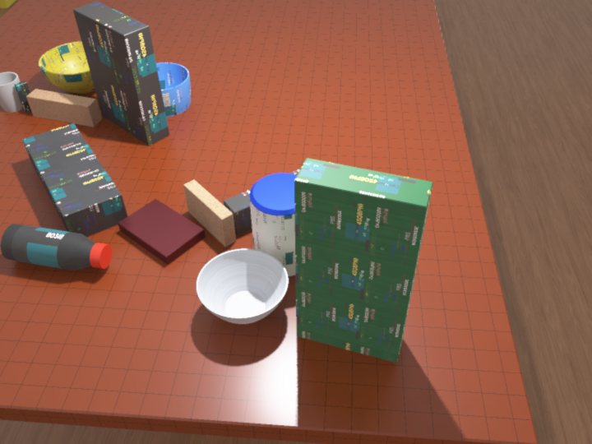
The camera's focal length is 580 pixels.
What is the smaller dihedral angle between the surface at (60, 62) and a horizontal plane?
62°

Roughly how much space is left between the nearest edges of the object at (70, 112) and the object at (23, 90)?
0.008 m

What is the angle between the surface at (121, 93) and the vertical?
0°

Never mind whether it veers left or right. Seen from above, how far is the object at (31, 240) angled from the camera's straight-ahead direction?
77°

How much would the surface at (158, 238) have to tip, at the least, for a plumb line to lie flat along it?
90°

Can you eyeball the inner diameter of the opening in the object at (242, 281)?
0.098 m

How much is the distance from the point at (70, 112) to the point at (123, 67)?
0.171 m

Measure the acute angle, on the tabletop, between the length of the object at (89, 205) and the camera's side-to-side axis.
57°

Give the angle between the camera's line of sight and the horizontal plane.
43°

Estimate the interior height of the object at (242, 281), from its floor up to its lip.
0.044 m

